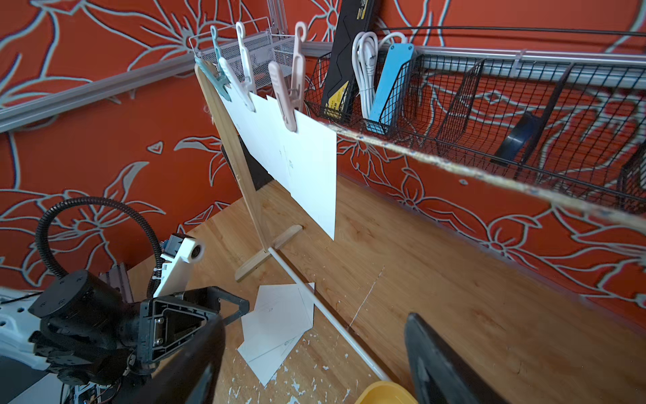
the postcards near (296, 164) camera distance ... 255 mm
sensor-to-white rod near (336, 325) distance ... 467 mm
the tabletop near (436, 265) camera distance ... 550 mm
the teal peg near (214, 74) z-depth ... 295 mm
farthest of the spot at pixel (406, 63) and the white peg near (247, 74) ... the spot at pixel (406, 63)
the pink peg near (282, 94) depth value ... 191 mm
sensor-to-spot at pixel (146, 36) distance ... 542 mm
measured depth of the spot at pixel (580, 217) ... 422 mm
